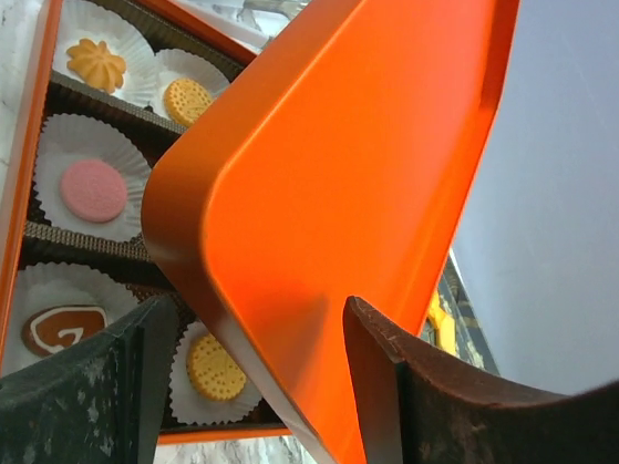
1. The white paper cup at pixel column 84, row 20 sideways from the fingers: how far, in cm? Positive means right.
-13.7
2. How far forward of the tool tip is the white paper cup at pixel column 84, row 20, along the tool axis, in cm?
26.6
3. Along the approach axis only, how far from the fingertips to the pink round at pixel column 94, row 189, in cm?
14.0
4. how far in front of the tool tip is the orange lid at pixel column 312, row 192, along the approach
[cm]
2.5
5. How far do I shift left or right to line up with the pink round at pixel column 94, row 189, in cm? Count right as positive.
-11.5
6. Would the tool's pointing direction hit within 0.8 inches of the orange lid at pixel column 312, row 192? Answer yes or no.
No.
